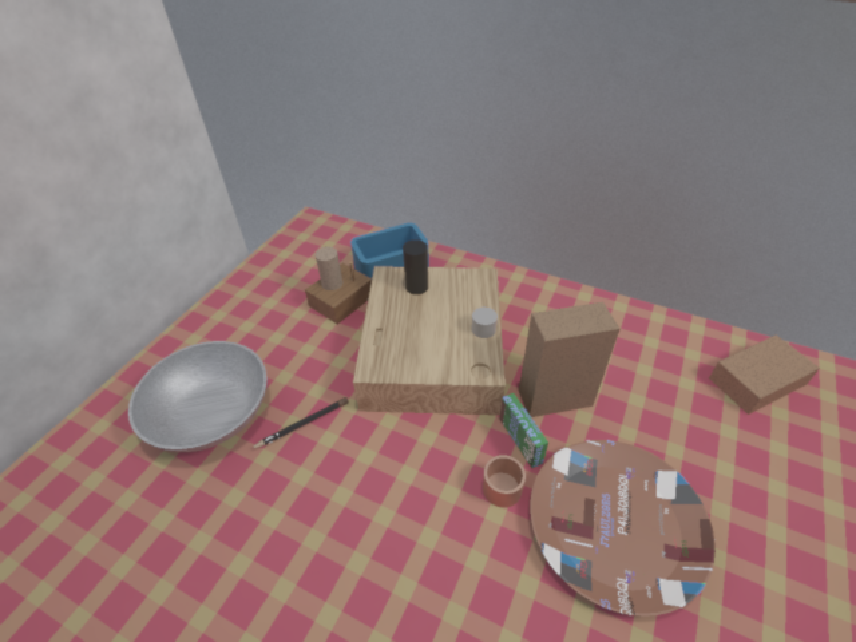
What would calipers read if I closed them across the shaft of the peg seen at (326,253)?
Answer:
27 mm
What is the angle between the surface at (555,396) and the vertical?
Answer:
0°
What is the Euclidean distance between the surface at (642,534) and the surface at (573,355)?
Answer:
170 mm
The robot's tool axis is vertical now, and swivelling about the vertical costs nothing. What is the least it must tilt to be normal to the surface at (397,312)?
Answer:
0°
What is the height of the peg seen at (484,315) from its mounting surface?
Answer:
21 mm
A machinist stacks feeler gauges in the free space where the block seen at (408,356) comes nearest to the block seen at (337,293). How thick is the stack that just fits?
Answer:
6 mm
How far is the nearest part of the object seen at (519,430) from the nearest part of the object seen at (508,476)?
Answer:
19 mm
